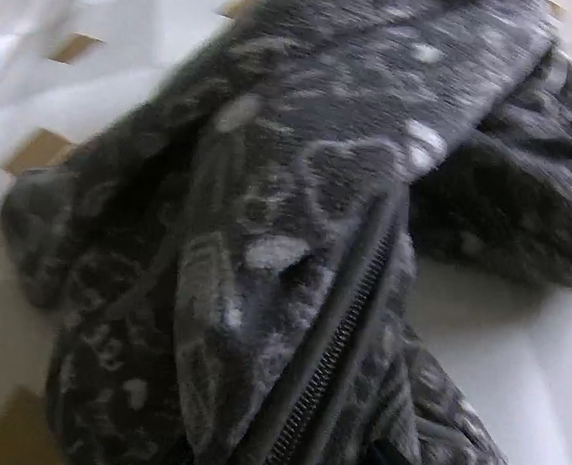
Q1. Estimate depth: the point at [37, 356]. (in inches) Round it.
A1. 10 in.

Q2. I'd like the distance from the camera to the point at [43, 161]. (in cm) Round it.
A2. I'd say 35 cm.

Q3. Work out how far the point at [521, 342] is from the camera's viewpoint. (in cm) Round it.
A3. Around 24 cm.

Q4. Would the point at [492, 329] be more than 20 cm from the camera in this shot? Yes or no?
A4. yes

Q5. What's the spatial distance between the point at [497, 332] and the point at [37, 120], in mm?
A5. Just about 408 mm.

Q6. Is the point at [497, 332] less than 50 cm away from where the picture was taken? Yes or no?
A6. yes

